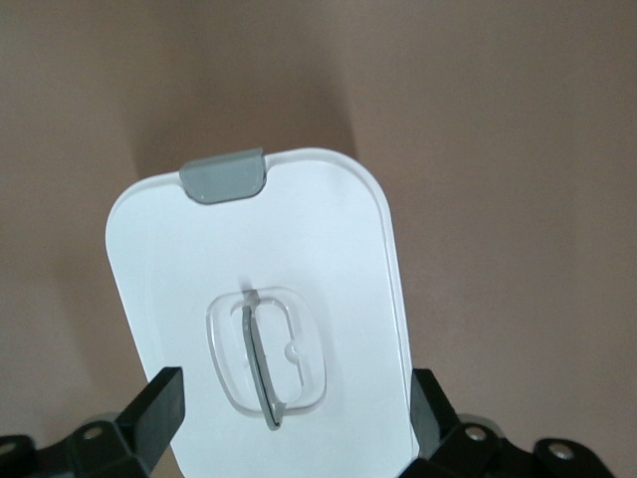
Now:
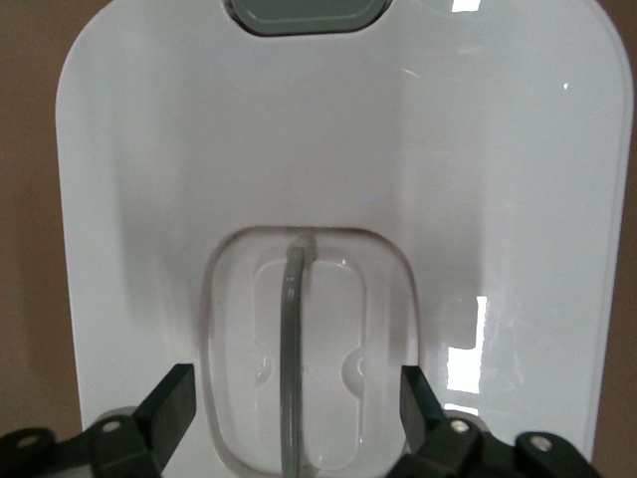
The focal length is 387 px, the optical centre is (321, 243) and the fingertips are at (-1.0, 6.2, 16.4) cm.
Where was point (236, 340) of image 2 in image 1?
[228, 348]
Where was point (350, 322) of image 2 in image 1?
[283, 329]
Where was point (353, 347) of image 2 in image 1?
[287, 341]
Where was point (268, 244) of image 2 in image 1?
[234, 300]
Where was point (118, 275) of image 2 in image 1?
[159, 328]
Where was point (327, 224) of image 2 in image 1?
[261, 287]
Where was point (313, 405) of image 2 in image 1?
[274, 372]
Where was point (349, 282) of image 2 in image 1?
[278, 311]
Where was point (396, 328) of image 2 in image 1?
[307, 328]
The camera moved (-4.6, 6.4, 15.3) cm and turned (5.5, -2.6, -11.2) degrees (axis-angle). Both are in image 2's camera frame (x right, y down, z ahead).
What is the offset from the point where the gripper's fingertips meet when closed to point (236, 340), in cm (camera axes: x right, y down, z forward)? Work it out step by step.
Same point in image 1: (228, 348)
Lens distortion: small, but the parallax is too slight for a reliable depth
Depth ≈ 17.6 cm
Right of the camera = (x − centre x) × depth ÷ focal length = (236 − 321) × 17.6 ÷ 387 = -3.9 cm
Down from the camera = (y − centre y) × depth ÷ focal length = (340 − 243) × 17.6 ÷ 387 = 4.4 cm
From the fingertips = (right, down, depth) − fingertips = (-3.9, 4.4, 17.6) − (-1.0, 6.2, 16.4) = (-2.9, -1.8, 1.2) cm
Would closing now pinch that exact spot? maybe
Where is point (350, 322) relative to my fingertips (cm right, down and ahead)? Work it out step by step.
Same point in image 1: (283, 329)
Lens distortion: small
Without the rotation = (283, 329) rotated by (-5.5, 2.6, 11.2) degrees = (280, 361)
Shift in x = 280 − 350 = -70 px
Pixels from centre = 280 − 321 = -41 px
Depth = (focal length × move right − pixels from centre × move ahead) ÷ shift = (387 × (-4.6) − (-41) × 15.3) ÷ (-70) = (-1780.2 − (-627.3)) ÷ (-70) = -1152.9 ÷ (-70) = 16.5 cm
Right of the camera = (x − centre x) × depth ÷ focal length = (350 − 321) × 16.5 ÷ 387 = 1.2 cm
Down from the camera = (y − centre y) × depth ÷ focal length = (322 − 243) × 16.5 ÷ 387 = 3.4 cm
From the fingertips = (right, down, depth) − fingertips = (1.2, 3.4, 16.5) − (-1.0, 6.2, 16.4) = (2.2, -2.8, 0.1) cm
Would closing now pinch that exact spot? no
